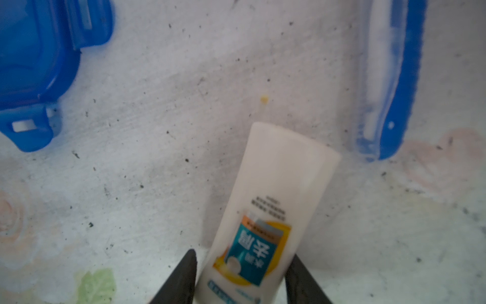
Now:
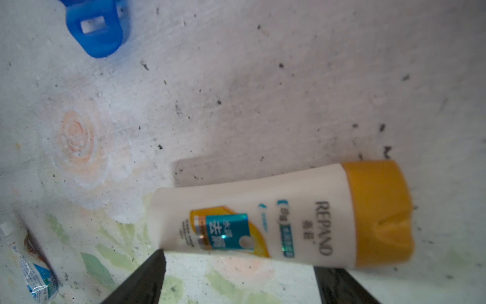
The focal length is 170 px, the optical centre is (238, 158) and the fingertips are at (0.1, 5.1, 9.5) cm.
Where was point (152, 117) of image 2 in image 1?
[83, 198]
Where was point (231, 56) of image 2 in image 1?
[149, 151]
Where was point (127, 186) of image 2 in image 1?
[57, 264]
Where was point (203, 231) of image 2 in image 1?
out of view
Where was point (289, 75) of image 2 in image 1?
[193, 167]
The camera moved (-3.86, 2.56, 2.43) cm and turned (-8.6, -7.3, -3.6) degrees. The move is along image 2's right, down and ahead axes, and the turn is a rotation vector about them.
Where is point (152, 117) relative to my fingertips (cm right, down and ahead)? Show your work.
In image 1: (83, 198)
Lens distortion: small, but non-square pixels can throw off triangulation
Estimated depth ≈ 11.3 cm
Right of the camera ≈ -5.7 cm
Down from the camera ≈ -2.5 cm
From the fingertips = (right, down, depth) - fingertips = (-5.7, -2.5, 11.3) - (0.1, 5.1, 9.5) = (-5.8, -7.6, 1.8) cm
Would the fingertips close on that exact spot? no
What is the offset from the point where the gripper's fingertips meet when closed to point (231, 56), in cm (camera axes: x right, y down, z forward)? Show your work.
In image 1: (149, 151)
Lens distortion: small, but non-square pixels can throw off triangulation
Estimated depth ≈ 8.9 cm
Right of the camera ≈ -0.3 cm
Down from the camera ≈ -5.0 cm
From the fingertips = (right, down, depth) - fingertips = (-0.3, -5.0, 8.9) - (0.1, 5.1, 9.5) = (-0.4, -10.1, -0.6) cm
Would the fingertips close on that exact spot? no
